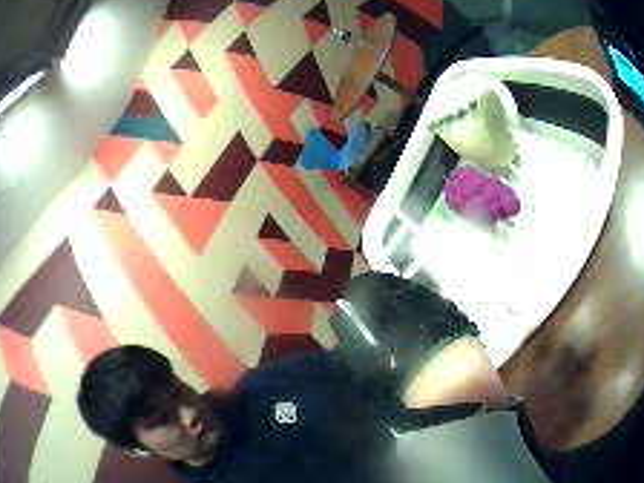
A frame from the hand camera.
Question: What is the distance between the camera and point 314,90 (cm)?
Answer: 220.1 cm

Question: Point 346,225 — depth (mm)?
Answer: 2260 mm

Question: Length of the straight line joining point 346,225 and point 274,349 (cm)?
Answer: 139.8 cm

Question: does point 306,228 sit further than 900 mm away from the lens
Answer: yes

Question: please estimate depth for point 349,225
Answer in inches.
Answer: 89.7 in

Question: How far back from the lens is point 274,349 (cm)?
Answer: 127.2 cm

